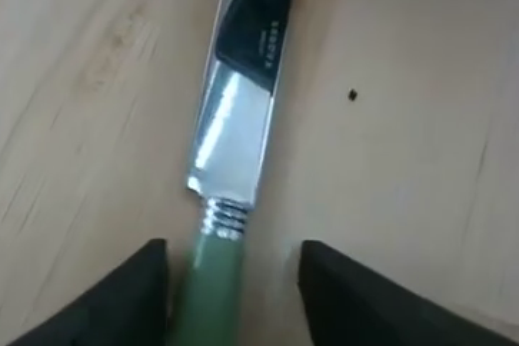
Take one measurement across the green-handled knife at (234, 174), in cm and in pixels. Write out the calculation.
Physical size ≈ 1.4 cm
Edge pixels: (190, 167), (259, 179)
Apparent size = sqrt((259 - 190)^2 + (179 - 167)^2) = 70 px
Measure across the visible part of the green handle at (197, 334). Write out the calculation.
Physical size ≈ 1.3 cm
Edge pixels: (172, 331), (235, 340)
Apparent size = sqrt((235 - 172)^2 + (340 - 331)^2) = 64 px
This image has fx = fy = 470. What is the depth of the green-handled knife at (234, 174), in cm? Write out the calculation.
Depth = focal length * physical size / apparent size = 470 * 1.4 / 70 = 9.4 cm
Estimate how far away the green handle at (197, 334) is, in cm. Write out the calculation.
Depth = focal length * physical size / apparent size = 470 * 1.3 / 64 = 9.5 cm
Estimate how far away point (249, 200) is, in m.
0.095
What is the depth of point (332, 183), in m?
0.100
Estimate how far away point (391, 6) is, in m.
0.111
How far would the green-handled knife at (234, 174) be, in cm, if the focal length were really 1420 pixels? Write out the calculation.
Depth = focal length * physical size / apparent size = 1420 * 1.4 / 70 = 28.4 cm
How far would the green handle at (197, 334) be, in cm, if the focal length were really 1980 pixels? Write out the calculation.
Depth = focal length * physical size / apparent size = 1980 * 1.3 / 64 = 40.2 cm
